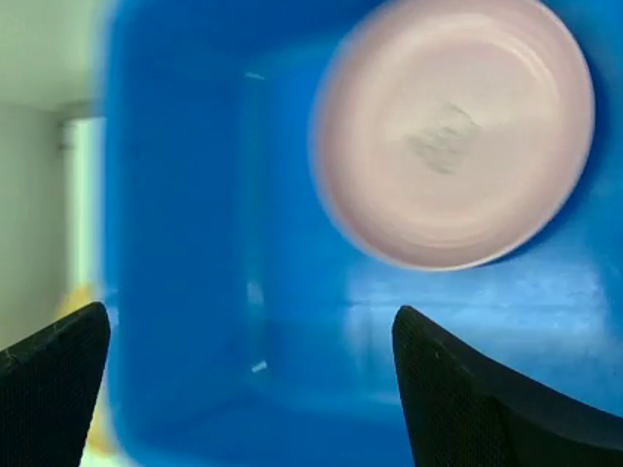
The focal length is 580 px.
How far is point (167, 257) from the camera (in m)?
0.474
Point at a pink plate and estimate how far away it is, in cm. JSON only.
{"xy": [453, 135], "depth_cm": 39.8}
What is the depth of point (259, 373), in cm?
51.7
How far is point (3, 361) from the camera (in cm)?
10.3
